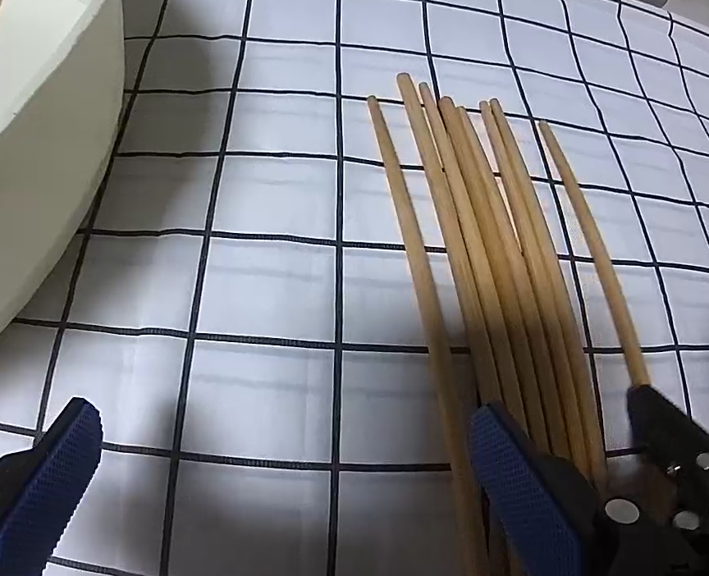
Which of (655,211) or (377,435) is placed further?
(655,211)

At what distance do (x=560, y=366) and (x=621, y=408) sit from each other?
3.2cm

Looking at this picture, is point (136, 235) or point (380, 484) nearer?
point (380, 484)

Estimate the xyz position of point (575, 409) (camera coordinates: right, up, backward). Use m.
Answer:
(0.076, -0.041, -0.157)

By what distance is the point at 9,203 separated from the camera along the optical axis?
103 mm

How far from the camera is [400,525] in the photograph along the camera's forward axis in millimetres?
137

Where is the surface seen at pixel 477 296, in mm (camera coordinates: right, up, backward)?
(43, -3, -172)

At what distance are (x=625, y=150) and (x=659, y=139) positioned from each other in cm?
3.4

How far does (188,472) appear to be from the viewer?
0.441 ft

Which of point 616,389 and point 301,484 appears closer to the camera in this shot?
point 301,484

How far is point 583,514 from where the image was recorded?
0.251 feet

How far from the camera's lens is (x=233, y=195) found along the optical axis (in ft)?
0.59

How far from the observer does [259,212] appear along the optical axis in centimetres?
17.9

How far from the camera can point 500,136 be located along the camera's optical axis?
21.0 centimetres

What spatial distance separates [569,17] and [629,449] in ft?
0.81

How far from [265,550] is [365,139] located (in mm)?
158

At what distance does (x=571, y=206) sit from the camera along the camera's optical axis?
20.2cm

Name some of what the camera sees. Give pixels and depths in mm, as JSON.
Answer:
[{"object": "cloth", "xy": [254, 228], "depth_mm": 176}, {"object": "tray", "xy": [41, 179], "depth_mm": 113}]
